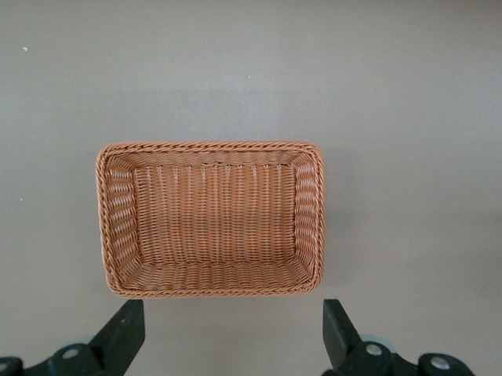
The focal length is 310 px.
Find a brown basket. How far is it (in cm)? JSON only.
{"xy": [202, 218], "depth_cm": 51.6}
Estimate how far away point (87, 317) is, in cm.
54.2
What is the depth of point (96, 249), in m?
0.522
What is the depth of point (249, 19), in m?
0.481
